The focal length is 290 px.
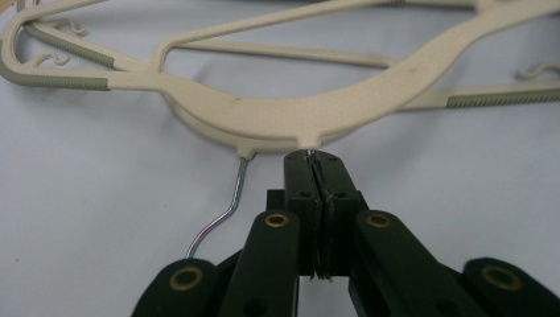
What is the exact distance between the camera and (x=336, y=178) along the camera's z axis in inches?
3.33

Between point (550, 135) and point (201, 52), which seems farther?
point (201, 52)

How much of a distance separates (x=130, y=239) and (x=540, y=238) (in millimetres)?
189

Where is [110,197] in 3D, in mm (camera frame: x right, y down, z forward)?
(-90, 21, 151)

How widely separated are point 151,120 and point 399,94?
136 mm

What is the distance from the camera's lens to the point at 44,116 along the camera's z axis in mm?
176

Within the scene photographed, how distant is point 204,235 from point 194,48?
4.67 inches

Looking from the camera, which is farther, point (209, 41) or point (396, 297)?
point (209, 41)

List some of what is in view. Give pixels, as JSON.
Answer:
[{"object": "top hanger", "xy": [278, 115]}]

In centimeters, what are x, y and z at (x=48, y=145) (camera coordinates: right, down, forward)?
(-13.6, -0.7, 16.7)

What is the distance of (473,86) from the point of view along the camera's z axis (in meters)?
0.153

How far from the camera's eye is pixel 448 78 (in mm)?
158

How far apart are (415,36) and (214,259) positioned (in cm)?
17.0

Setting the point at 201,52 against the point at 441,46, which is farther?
the point at 201,52

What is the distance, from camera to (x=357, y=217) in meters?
0.072

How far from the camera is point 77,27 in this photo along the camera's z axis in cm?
20.2

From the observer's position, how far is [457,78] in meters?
0.158

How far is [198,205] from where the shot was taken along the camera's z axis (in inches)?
5.70
